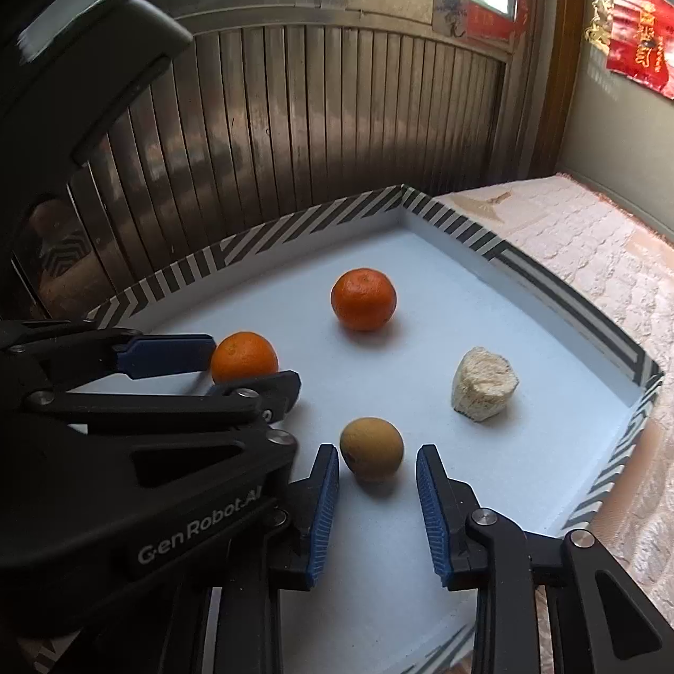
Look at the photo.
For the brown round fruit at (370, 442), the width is 2.2 cm.
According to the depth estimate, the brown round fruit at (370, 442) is 10.9 cm from the camera.
